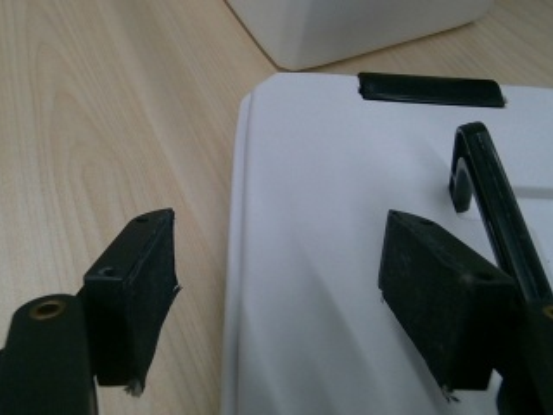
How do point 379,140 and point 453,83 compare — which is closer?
point 379,140

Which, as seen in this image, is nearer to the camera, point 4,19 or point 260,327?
point 260,327

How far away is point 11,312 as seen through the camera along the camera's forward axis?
0.135m

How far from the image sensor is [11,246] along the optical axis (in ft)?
0.480

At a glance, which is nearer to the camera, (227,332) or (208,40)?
(227,332)

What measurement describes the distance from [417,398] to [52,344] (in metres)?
0.106

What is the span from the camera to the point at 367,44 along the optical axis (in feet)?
0.733

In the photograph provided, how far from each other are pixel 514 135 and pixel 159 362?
0.585 ft

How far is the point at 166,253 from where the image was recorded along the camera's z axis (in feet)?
0.296

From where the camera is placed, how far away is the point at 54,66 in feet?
0.648

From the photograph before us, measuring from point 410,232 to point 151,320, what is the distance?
0.201 ft

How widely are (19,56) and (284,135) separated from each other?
0.162 meters

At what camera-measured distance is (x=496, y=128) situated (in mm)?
178

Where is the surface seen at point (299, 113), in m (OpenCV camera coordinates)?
(0.010, -0.042, 0.167)

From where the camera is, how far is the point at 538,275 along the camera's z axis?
3.31 inches

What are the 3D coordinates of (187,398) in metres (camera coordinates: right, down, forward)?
(-0.032, 0.068, 0.131)

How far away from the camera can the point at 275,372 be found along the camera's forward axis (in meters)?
0.114
